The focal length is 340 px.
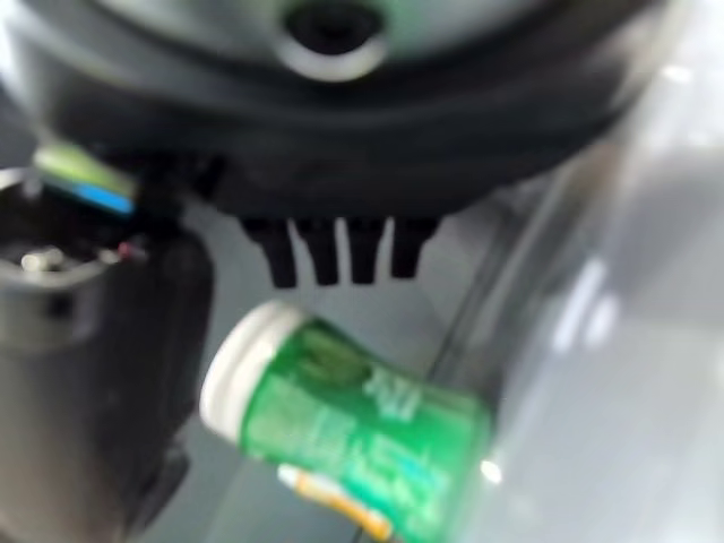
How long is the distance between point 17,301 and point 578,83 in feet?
0.284

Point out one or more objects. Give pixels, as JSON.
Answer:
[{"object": "white cap", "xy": [248, 365]}]

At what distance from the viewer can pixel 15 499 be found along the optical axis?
6.1 cm

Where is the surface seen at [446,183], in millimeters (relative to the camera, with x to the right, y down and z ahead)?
(16, -18, 62)

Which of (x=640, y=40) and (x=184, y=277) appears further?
(x=184, y=277)

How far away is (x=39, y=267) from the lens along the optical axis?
5.4 centimetres

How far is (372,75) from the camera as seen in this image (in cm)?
4.3

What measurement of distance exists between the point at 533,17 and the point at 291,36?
2.9 centimetres

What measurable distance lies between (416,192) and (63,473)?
0.081 metres

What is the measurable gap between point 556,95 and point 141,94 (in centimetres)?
5.5

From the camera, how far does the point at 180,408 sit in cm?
7.9

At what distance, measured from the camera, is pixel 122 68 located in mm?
41

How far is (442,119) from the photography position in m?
0.048

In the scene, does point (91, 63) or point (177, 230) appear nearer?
point (91, 63)

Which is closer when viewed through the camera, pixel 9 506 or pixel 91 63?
pixel 91 63

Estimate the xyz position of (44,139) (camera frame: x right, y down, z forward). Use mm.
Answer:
(-48, -22, 51)

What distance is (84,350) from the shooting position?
0.054 m

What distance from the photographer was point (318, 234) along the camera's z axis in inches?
4.03
